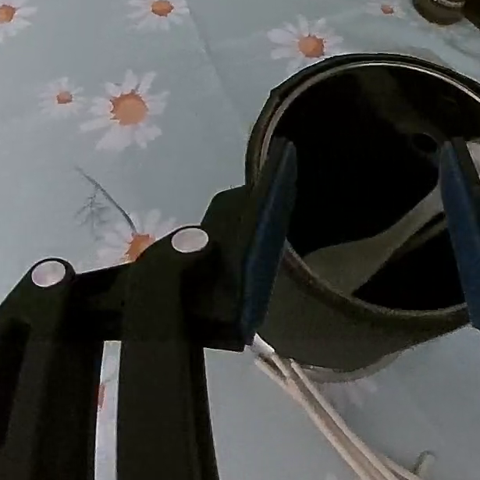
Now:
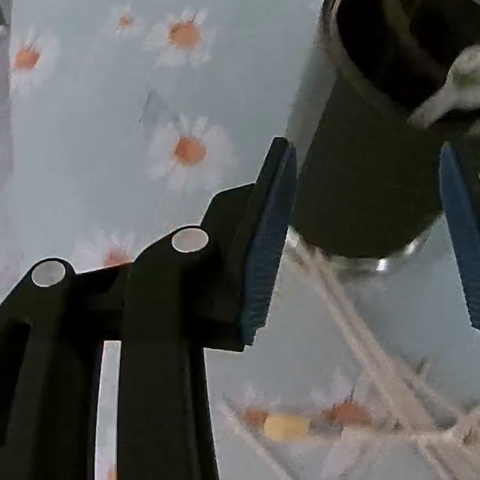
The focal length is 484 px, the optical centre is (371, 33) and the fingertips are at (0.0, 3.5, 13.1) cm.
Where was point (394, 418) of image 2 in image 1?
out of view
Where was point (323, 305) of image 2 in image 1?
[305, 415]
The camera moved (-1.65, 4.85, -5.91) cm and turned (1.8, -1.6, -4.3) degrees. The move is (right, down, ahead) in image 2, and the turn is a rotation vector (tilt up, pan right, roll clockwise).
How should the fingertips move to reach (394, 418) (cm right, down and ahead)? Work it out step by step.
In image 1: out of view, so can't triangulate
Estimated depth ≈ 21.7 cm
Right of the camera ≈ 1.4 cm
Down from the camera ≈ 22.6 cm
Offset = (right, down, depth) - fingertips = (1.4, 22.6, 21.7) - (0.0, 3.5, 13.1) = (1.4, 19.1, 8.6) cm
Would closing now pinch that exact spot? no
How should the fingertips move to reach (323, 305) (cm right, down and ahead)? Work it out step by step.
In image 1: (305, 415)
Lens distortion: too large to triangulate
Estimated depth ≈ 26.0 cm
Right of the camera ≈ -2.9 cm
Down from the camera ≈ 16.6 cm
Offset = (right, down, depth) - fingertips = (-2.9, 16.6, 26.0) - (0.0, 3.5, 13.1) = (-2.9, 13.1, 12.9) cm
Would closing now pinch that exact spot? no
